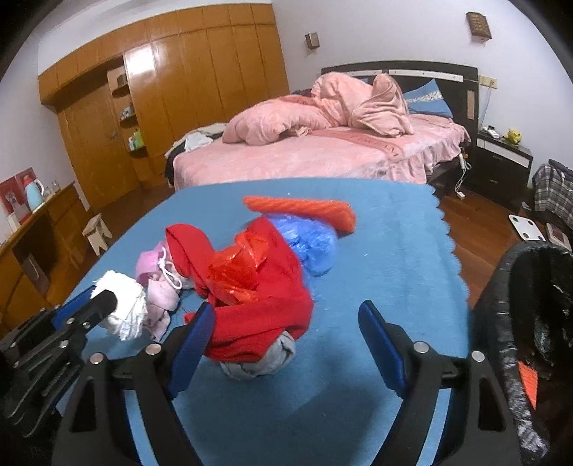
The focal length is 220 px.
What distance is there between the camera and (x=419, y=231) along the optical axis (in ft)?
0.802

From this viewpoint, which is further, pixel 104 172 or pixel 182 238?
pixel 104 172

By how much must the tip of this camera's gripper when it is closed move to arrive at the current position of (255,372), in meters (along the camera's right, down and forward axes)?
(-0.022, 0.050, 0.001)

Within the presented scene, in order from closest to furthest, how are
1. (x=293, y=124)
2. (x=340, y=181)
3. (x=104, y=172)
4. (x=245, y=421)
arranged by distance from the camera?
(x=245, y=421)
(x=340, y=181)
(x=293, y=124)
(x=104, y=172)

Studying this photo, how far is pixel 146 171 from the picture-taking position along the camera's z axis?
8.236ft

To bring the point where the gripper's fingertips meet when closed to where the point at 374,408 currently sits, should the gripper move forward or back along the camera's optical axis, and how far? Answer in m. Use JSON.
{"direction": "back", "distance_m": 0.019}

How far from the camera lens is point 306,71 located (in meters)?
2.436

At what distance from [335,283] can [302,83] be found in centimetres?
346.6

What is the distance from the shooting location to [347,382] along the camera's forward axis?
131 mm

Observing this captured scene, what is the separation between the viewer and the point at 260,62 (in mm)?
2460

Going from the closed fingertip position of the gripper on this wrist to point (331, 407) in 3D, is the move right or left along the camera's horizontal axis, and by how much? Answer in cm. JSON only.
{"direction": "right", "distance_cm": 3.0}

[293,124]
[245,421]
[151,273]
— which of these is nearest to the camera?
[245,421]

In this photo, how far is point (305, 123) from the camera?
98.4cm

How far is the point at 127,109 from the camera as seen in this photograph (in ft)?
6.282

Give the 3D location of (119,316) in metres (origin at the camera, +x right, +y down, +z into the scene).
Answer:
(-0.132, 0.057, 0.130)

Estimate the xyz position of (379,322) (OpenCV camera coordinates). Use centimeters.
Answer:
(3.8, 3.2, 8.1)

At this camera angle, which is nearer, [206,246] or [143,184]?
[206,246]

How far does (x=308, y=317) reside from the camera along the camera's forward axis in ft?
0.544

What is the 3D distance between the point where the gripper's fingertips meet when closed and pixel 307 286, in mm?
78

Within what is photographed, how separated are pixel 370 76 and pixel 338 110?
139.8 centimetres

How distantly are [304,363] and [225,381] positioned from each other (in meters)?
0.064

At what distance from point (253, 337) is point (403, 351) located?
88mm

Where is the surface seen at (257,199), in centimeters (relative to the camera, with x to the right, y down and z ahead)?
(-3.5, -5.4, 25.8)

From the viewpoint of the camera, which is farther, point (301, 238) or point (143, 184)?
point (143, 184)

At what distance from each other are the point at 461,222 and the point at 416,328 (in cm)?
125.1

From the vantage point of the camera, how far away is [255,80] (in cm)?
259.2

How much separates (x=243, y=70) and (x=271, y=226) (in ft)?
11.087
